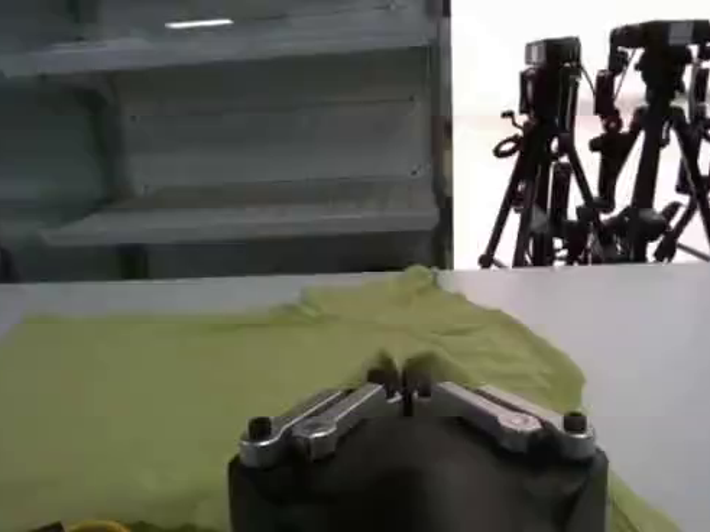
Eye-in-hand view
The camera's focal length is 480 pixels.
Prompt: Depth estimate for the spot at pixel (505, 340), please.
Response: Maybe 0.39 metres.

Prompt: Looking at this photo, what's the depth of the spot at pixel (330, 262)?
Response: Depth: 1.43 metres.

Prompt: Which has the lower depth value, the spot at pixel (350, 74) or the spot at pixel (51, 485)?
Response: Looks like the spot at pixel (51, 485).

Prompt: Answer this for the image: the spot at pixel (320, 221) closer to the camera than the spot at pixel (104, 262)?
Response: Yes

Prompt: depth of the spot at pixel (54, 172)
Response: The spot at pixel (54, 172) sits about 1.21 metres away.

